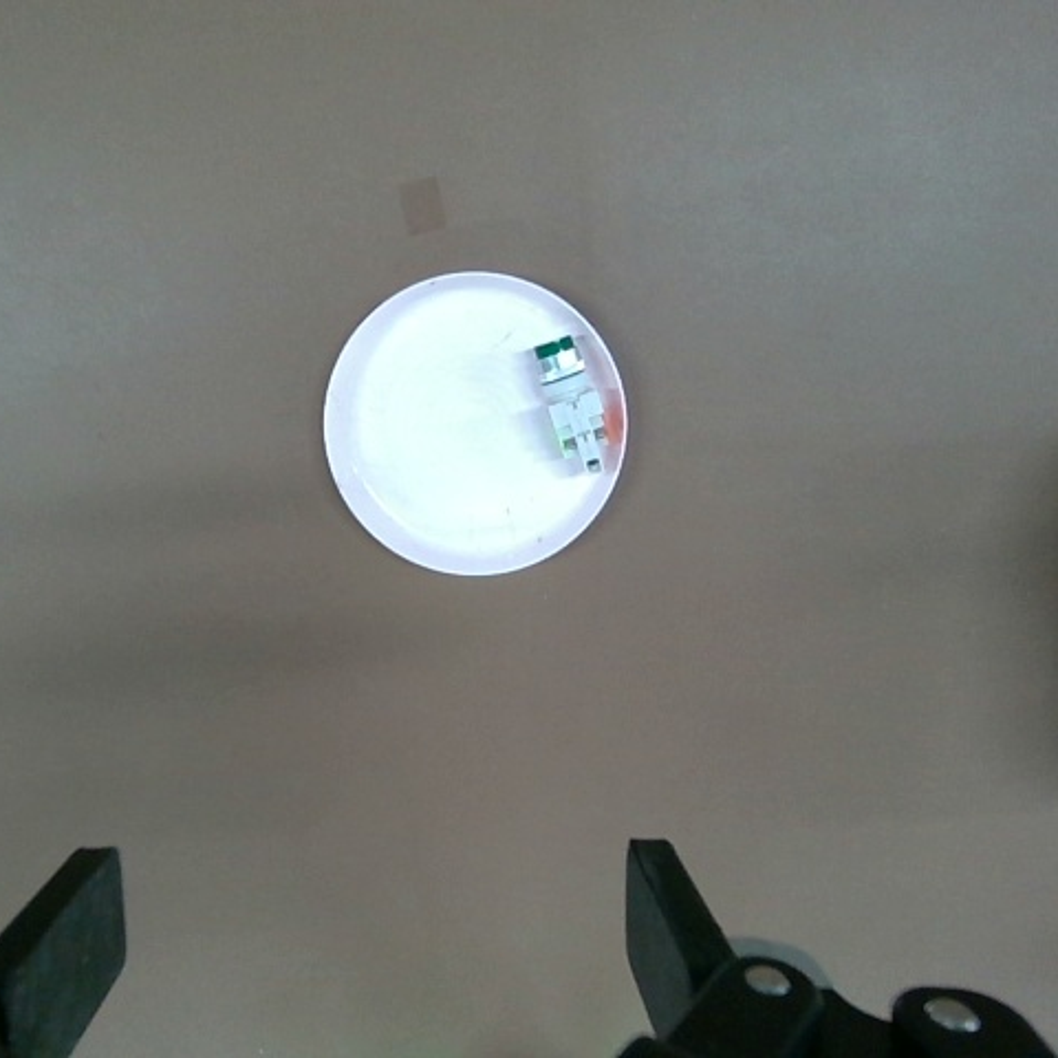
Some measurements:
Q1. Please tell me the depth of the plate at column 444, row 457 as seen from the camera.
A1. Roughly 21.3 in from the viewpoint.

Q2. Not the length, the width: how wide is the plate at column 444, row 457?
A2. I'd say 7.3 in.

